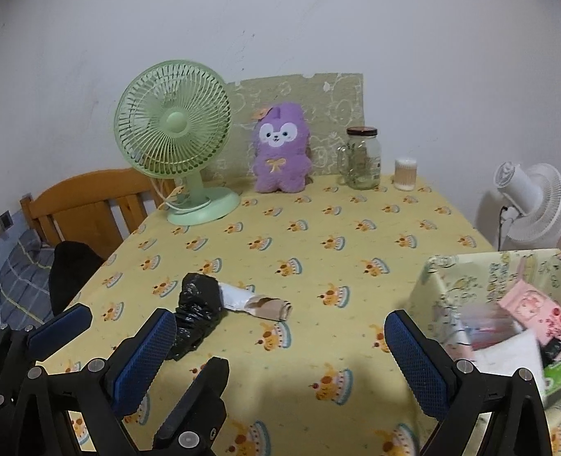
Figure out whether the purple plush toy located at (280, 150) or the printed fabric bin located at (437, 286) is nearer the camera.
the printed fabric bin

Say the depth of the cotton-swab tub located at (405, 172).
52.8 cm

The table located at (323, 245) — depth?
38.2 cm

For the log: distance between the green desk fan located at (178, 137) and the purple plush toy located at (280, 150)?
24.7 cm

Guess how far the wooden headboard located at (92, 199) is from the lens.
72.8 cm

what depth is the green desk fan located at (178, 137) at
37.6 cm

